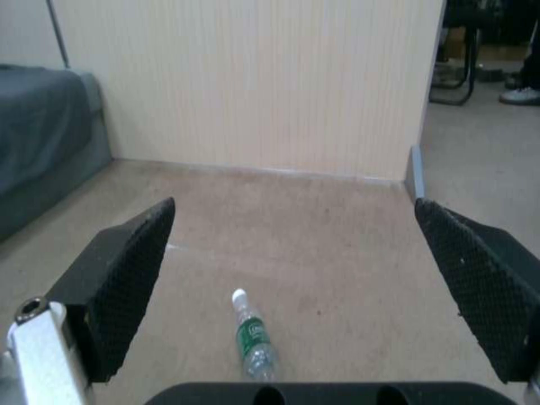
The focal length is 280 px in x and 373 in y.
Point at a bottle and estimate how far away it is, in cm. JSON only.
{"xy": [257, 352], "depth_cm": 45.7}
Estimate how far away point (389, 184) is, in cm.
99.9
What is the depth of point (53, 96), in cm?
88.3
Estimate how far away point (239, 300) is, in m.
0.579
